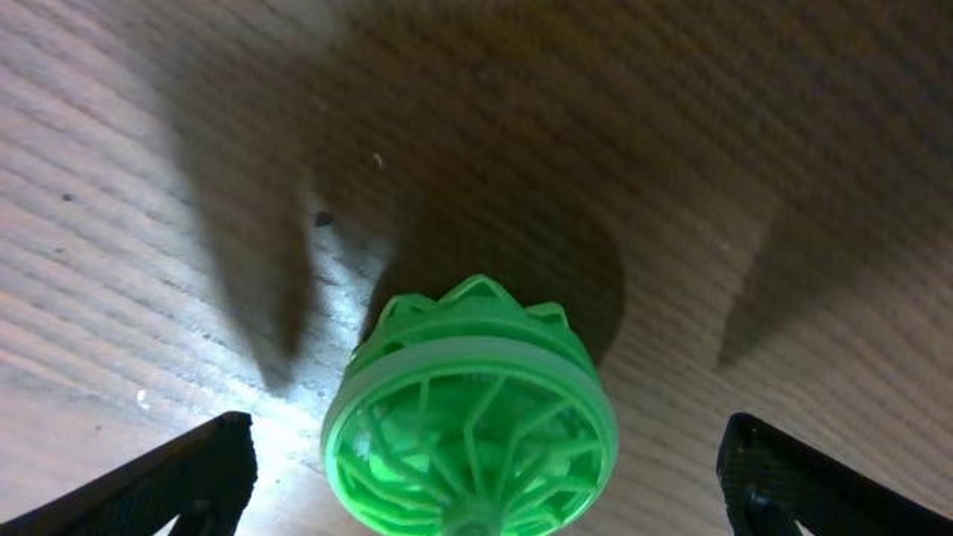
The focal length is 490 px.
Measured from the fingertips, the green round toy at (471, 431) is 2.1 cm away.
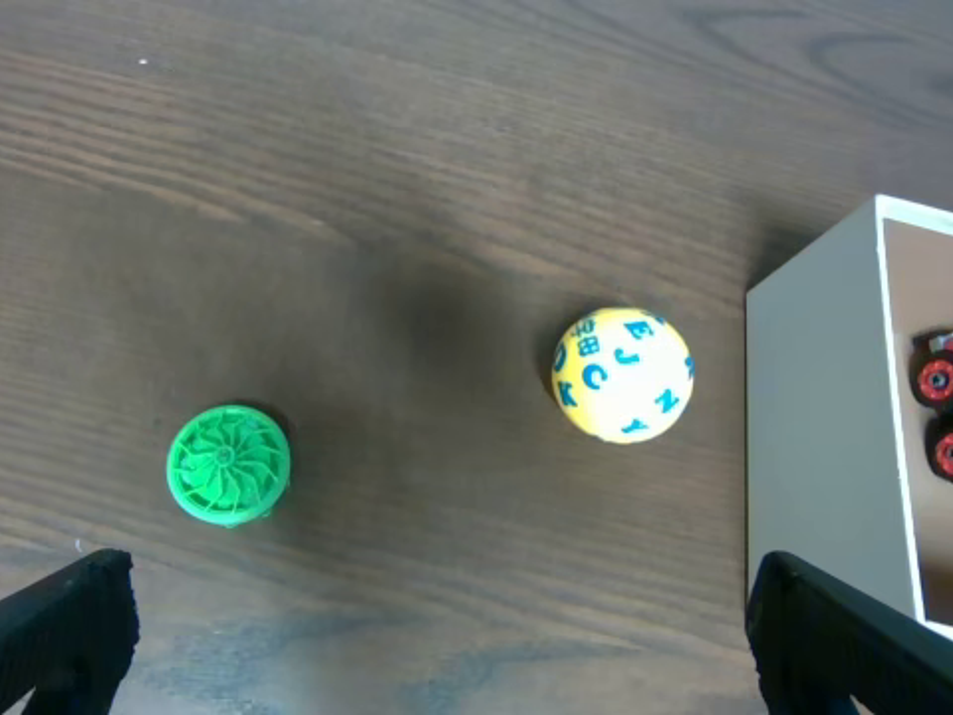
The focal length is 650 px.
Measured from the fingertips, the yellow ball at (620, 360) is 20.8 cm away.
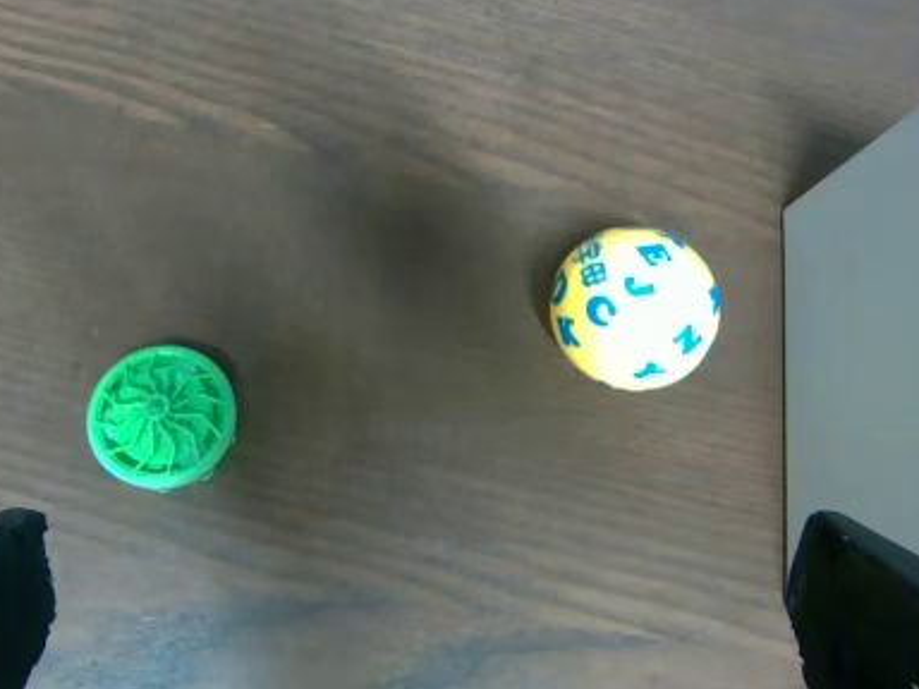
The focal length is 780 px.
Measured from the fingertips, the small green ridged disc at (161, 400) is 20.5 cm away.
